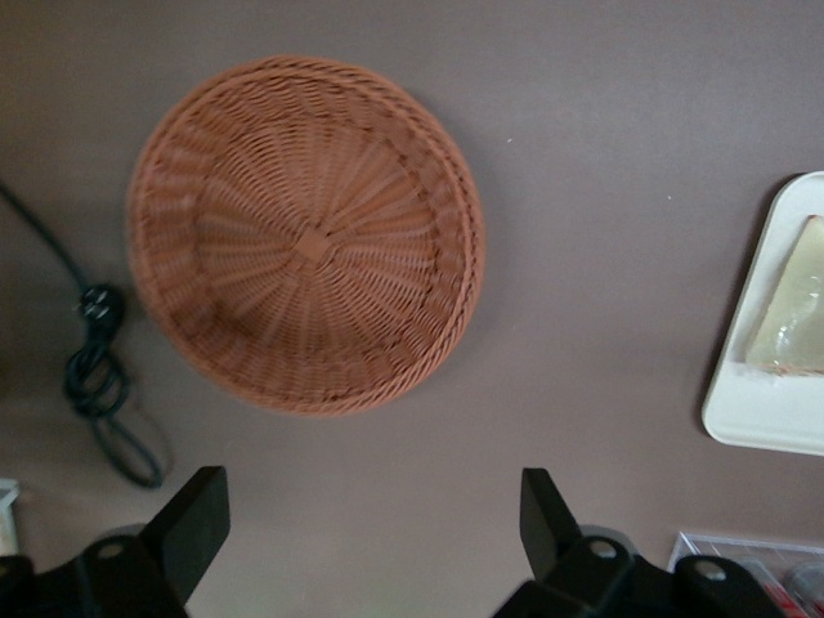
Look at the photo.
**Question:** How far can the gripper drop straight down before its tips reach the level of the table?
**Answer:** I'd estimate 31.7 centimetres.

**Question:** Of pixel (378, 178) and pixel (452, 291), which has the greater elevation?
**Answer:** Pixel (452, 291) is higher.

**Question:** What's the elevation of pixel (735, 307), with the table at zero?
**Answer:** Its height is 0.0 centimetres.

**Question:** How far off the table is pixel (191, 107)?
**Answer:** Its height is 5.7 centimetres.

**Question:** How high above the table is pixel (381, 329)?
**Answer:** Its height is 1.6 centimetres.

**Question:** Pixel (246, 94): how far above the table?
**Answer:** It's 4.5 centimetres up.

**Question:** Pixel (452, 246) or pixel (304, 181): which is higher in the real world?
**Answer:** Pixel (452, 246) is higher.

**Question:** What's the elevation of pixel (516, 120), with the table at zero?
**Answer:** It's 0.0 centimetres up.

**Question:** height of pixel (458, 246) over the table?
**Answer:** Its height is 4.5 centimetres.

